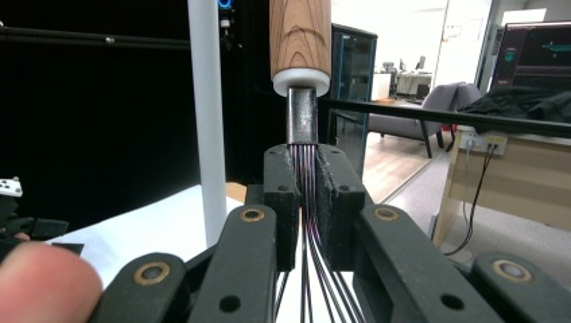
Prompt: Distance of pixel (x=167, y=129) relative to the handle near (x=300, y=34) (centimetres)? Leave out the unit.
Response: 140.2

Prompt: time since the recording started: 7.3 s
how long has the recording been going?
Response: it's been going for 7.3 seconds.

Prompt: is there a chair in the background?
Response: yes, there's a grey chair in the background.

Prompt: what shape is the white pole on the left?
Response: it's a long, straight cylinder.

Prompt: distance from camera to pixel (x=198, y=242) (centimetres)? Leave out the unit.
Response: 49.4

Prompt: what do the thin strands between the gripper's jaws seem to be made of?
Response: metal wire

